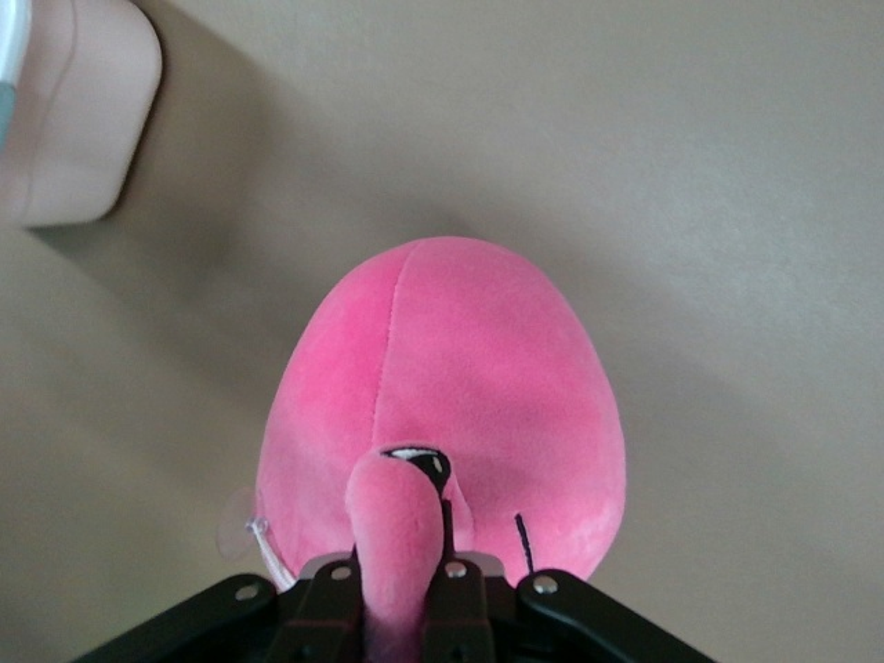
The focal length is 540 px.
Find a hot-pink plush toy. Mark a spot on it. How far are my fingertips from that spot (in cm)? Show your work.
Where the fingertips would meet: pixel (410, 528), depth ≈ 16.4 cm
Hot-pink plush toy: pixel (444, 346), depth ≈ 18.2 cm
Forward = object depth - fingertip depth = 18.2 - 16.4 = 1.8 cm
Right of the fingertips ≈ 1.0 cm
Down from the fingertips ≈ -5.6 cm
Straight-line distance = √(forward² + right² + down²) = √(1.8² + 1.0² + (-5.6)²) = 6.0 cm
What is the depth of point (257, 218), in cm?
44.7
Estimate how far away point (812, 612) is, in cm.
37.3
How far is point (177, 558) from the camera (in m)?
0.549
